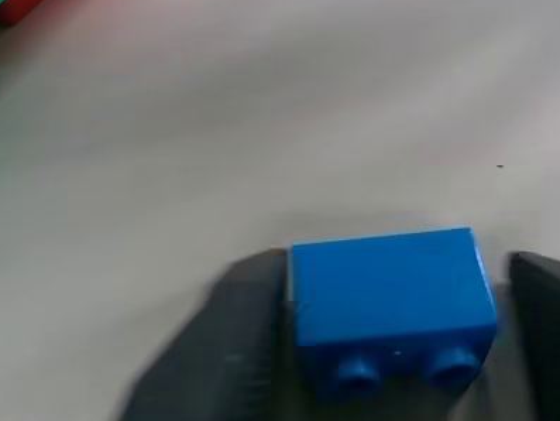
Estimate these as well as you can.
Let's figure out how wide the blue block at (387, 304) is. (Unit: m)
0.031 m
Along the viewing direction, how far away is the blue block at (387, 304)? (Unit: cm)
8.8 cm
